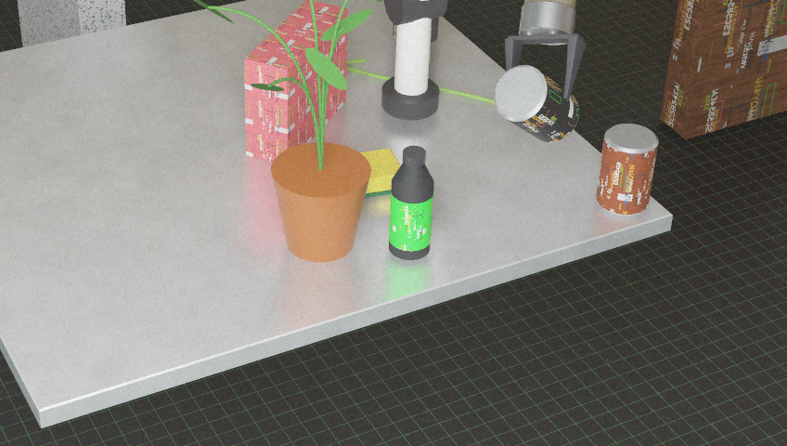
the spot at pixel (454, 13) depth estimate	15.2 ft
the spot at pixel (626, 179) depth (from camera)	7.0 ft
the bottle @ (411, 206) depth from viewpoint	6.6 ft
distance between the can @ (535, 103) and the bottle @ (411, 206)	0.7 ft
